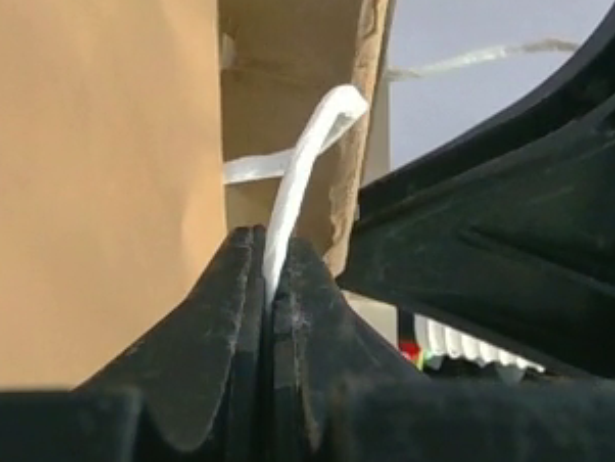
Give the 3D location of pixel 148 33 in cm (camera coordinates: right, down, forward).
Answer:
(-3.9, -4.8, 20.9)

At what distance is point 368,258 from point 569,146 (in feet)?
0.187

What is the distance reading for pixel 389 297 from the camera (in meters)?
0.232

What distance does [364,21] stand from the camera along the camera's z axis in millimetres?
197

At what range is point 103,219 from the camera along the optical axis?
0.232 m

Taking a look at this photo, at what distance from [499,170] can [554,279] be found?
0.101ft

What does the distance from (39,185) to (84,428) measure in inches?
8.38

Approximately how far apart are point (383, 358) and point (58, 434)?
5.9 centimetres

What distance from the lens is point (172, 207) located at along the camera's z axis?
22.1 centimetres

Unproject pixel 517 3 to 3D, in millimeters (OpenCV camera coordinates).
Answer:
(176, -191, 729)

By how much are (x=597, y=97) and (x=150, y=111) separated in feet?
0.399

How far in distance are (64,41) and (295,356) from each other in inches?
6.12

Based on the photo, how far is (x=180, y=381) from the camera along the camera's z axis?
83mm

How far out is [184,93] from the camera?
20.9 cm

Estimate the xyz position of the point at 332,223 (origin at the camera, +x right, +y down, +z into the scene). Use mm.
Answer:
(5, -2, 197)

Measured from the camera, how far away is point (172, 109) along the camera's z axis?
212mm

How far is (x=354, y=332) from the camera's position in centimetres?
9.8

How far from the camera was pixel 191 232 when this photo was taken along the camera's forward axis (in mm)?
221
